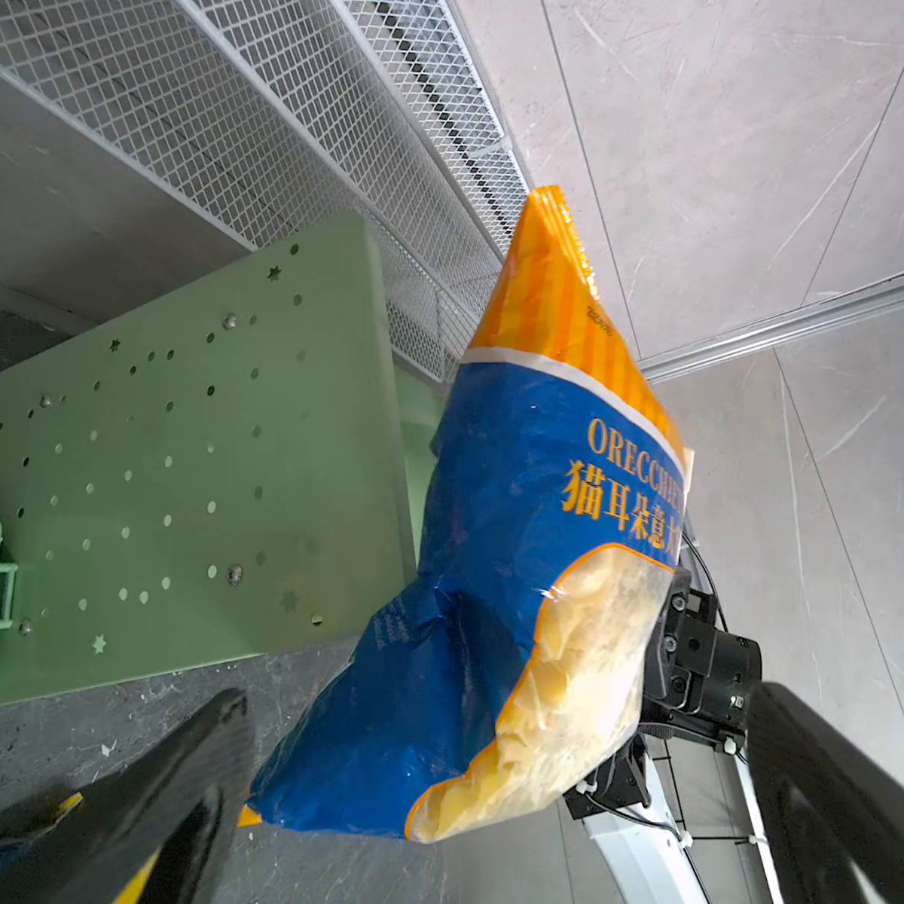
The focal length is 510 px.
Input: Please check if the fingers are aligned to the bag located at (524,586) within 5 cm.
Output: Yes.
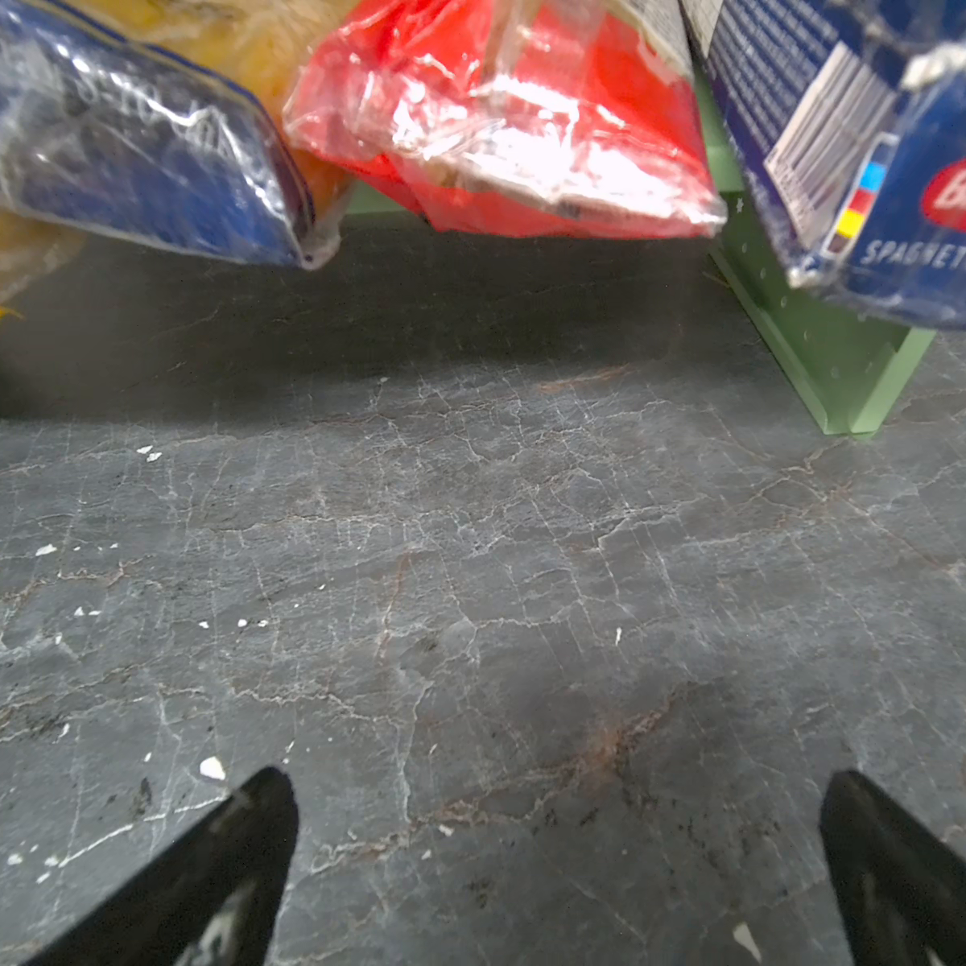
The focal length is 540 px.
Input: Please check if the fingers are aligned to the red spaghetti pack within 4 cm.
Output: No.
